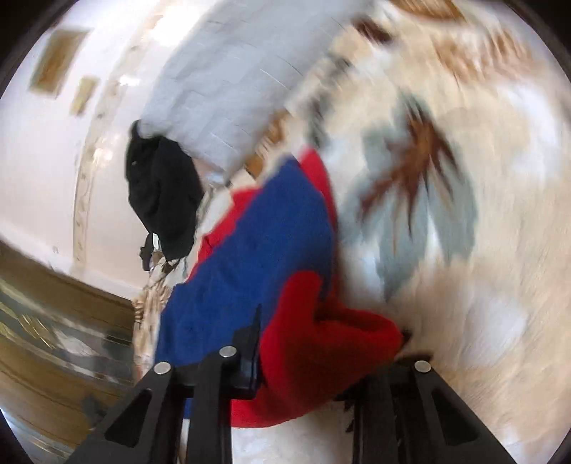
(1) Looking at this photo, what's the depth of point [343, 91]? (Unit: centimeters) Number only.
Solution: 20.8
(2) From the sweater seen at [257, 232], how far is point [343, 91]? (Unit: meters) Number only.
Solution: 0.200
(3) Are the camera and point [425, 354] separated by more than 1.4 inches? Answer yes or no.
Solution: Yes.
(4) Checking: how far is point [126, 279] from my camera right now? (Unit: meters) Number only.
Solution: 1.086
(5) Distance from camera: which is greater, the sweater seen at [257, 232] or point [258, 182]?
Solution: point [258, 182]
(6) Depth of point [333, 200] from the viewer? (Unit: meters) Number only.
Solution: 0.177
